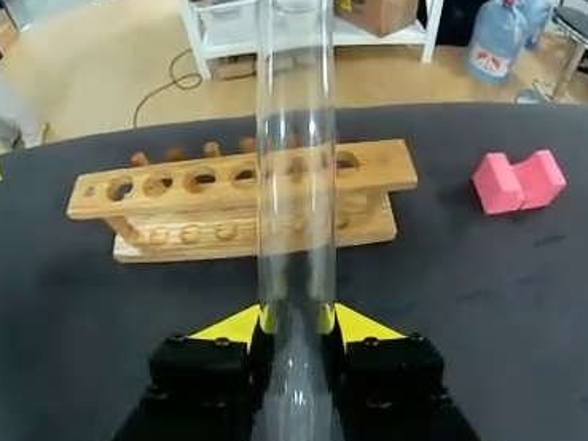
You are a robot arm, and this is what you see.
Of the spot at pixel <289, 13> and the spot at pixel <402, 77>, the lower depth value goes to the spot at pixel <289, 13>.
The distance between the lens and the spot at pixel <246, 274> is 10.5 in.
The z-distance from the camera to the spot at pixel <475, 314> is 9.2 in.
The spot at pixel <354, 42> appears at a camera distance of 54.9 in.
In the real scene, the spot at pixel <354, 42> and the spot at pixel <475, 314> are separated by 58.2 in, point to point.
